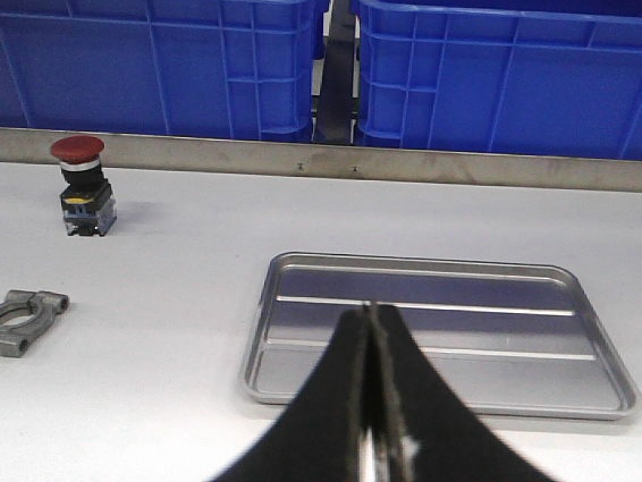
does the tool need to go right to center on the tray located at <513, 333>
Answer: yes
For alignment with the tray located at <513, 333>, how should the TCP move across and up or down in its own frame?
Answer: Go 0.10 meters to the right and 0.15 meters down.
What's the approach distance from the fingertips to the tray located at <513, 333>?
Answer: I'd say 0.23 meters.
